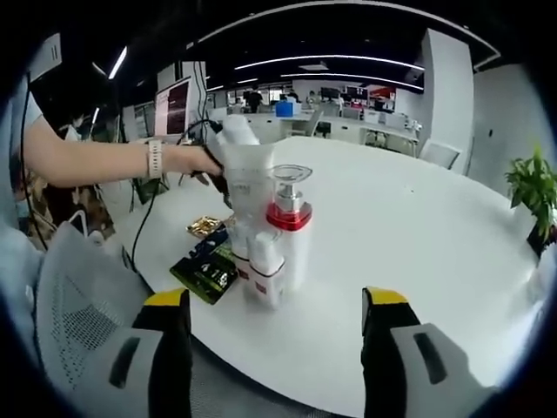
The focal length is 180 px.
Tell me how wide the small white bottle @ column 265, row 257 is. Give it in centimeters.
Probably around 3.3 cm.
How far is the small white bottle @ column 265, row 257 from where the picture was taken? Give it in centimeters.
15.8 cm.
